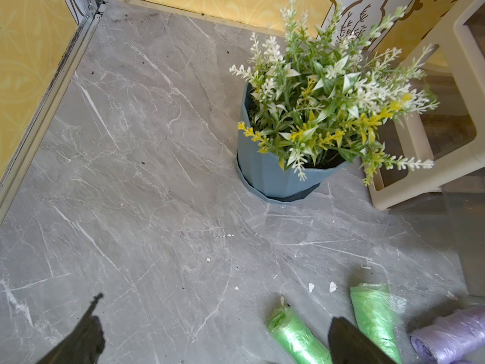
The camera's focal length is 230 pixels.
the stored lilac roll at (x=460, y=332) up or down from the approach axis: down
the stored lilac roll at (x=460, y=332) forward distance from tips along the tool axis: 11 centimeters
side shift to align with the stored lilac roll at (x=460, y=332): right 29 centimeters
